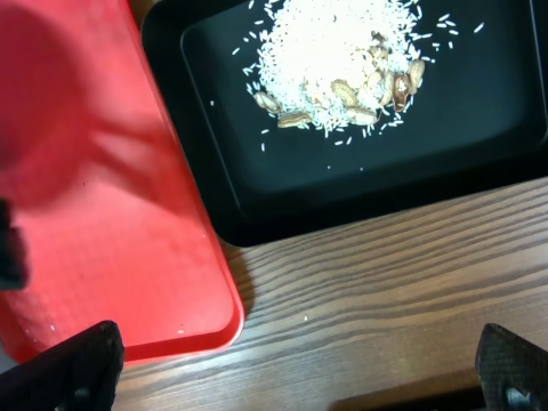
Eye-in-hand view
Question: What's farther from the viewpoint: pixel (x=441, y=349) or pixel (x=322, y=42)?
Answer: pixel (x=441, y=349)

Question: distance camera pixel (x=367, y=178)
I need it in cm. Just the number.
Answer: 29.3

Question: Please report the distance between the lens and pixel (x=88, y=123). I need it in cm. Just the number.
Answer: 33.7

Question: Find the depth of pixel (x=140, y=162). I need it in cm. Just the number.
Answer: 33.7

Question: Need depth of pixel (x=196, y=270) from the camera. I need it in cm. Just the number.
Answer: 35.9

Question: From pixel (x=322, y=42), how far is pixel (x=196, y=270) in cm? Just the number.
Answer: 22.9

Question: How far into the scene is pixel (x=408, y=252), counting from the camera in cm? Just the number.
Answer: 30.7

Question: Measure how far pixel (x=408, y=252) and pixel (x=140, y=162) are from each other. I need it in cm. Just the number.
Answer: 24.6

